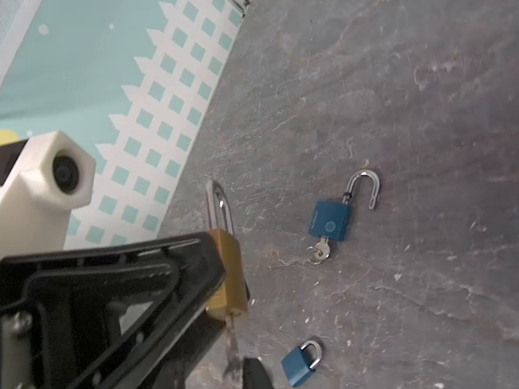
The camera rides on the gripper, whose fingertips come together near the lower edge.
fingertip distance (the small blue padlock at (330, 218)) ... 11.0 inches
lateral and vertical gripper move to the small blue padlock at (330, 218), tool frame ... right 4.7 inches, down 3.6 inches
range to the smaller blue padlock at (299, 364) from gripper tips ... 10.1 inches
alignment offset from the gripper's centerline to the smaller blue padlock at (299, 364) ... right 3.2 inches, down 7.5 inches
